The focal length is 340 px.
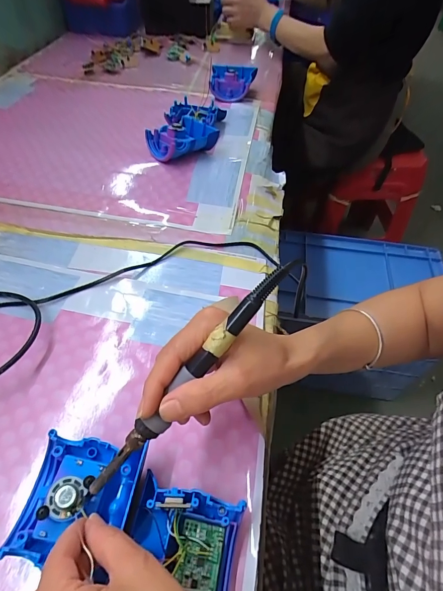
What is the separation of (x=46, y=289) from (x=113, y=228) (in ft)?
0.41

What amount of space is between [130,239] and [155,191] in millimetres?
97

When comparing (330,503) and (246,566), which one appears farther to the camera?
(330,503)

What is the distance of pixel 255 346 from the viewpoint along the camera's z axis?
241 millimetres

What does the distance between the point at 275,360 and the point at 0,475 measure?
24.7 cm

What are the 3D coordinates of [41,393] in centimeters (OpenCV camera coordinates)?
(-17.1, 9.3, 32.0)

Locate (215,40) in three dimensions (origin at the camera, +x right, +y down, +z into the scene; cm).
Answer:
(-1.5, -66.0, 86.2)

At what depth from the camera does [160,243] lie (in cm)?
44.1

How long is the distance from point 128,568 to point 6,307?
298 millimetres

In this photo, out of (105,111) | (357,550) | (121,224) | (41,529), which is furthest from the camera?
(105,111)

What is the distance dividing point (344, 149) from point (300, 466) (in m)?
0.81

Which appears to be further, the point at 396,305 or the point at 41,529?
the point at 396,305

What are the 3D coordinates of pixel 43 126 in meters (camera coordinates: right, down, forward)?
(-0.309, -0.293, 0.577)

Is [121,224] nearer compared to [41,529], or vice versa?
[41,529]

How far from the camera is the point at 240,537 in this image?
0.854ft

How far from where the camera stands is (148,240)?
0.44 m

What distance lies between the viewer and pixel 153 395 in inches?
8.69

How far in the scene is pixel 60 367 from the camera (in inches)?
13.24

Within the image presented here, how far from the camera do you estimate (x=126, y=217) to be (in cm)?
47.7

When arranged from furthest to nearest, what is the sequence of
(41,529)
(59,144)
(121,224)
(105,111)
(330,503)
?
(105,111), (59,144), (121,224), (330,503), (41,529)

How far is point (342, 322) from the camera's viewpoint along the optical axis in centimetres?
31.9

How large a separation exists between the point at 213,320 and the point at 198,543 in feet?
0.52

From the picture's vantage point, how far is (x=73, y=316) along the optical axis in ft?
1.22
